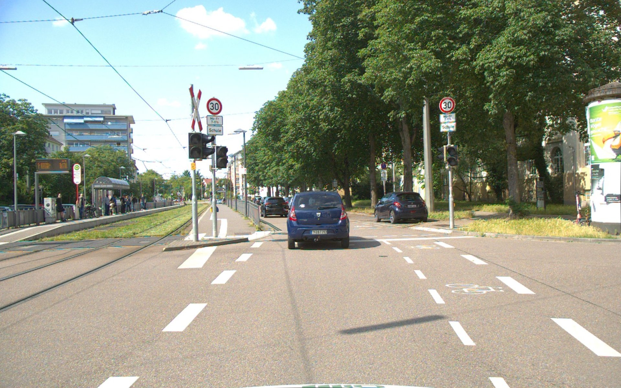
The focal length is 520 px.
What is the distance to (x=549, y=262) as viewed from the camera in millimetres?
10955

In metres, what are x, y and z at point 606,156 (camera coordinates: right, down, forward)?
(8.69, -0.96, 15.58)

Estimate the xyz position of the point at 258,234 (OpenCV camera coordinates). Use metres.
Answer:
(-2.12, 1.55, 19.39)

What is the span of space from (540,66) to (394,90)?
311 inches

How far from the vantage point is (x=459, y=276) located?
31.3 feet

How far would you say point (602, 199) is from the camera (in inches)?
618

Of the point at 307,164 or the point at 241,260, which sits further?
the point at 307,164

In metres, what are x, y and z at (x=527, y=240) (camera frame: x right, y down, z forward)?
(6.07, 1.35, 14.98)

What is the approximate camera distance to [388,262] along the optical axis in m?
11.4

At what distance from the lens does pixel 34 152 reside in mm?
56373

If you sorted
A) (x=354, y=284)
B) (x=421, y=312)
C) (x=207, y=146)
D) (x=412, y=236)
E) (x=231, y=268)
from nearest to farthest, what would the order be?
(x=421, y=312), (x=354, y=284), (x=231, y=268), (x=207, y=146), (x=412, y=236)

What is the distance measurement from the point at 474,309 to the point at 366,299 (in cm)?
152

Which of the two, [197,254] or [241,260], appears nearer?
[241,260]

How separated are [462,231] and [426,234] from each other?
120cm

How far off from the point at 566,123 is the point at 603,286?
18.8m

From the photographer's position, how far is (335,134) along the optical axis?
133ft

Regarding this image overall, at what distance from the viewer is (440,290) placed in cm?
821

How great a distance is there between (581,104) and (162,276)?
55.7 ft

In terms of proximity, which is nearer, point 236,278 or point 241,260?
point 236,278

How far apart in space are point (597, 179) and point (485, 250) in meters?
5.41

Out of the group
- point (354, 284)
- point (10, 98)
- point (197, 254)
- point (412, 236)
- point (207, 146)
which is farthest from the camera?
point (10, 98)

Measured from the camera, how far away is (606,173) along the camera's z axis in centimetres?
1559

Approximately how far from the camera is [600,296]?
771 centimetres
